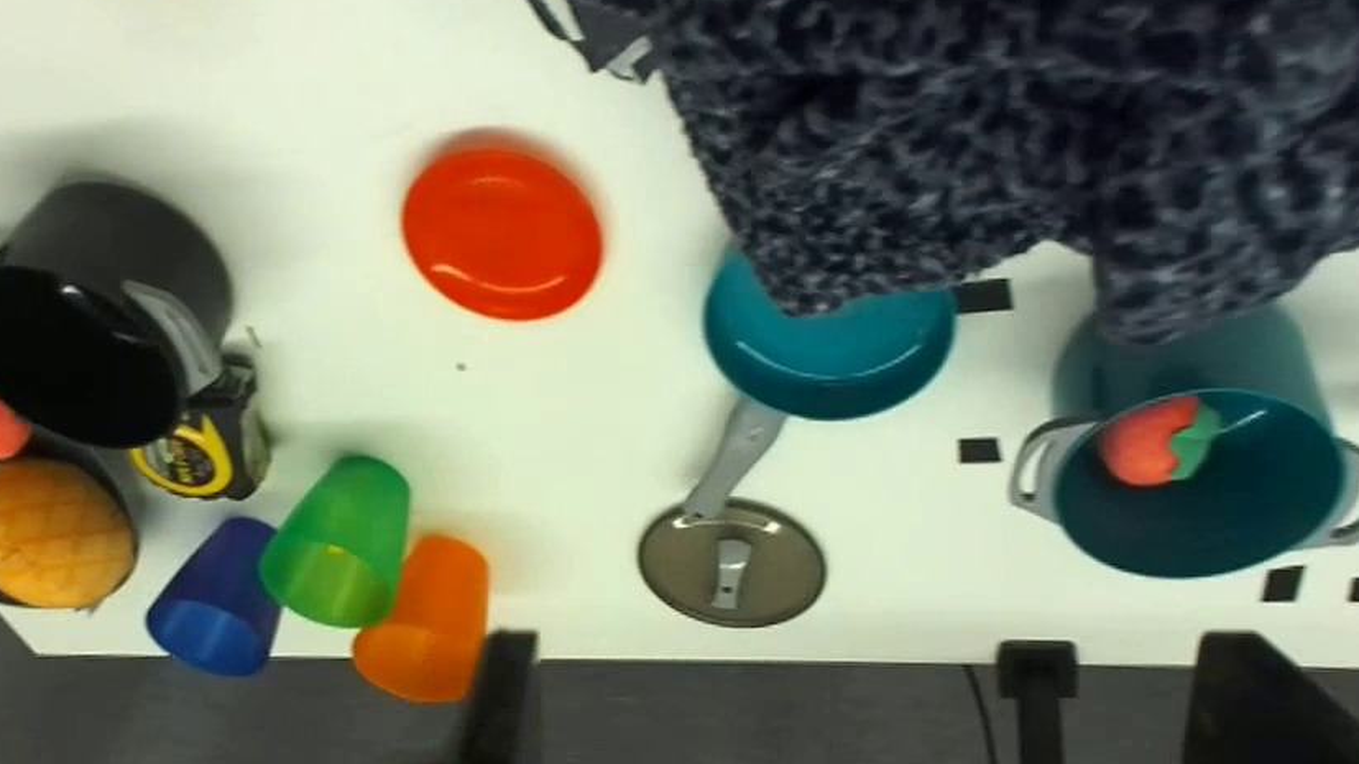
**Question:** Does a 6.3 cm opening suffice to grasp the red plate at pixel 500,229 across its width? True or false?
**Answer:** False.

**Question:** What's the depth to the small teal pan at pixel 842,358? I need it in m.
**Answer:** 0.58

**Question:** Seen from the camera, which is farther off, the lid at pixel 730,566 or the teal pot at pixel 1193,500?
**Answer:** lid

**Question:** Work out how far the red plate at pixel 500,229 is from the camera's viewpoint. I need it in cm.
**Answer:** 57

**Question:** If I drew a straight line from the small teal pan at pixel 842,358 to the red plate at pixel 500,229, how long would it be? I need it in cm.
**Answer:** 17

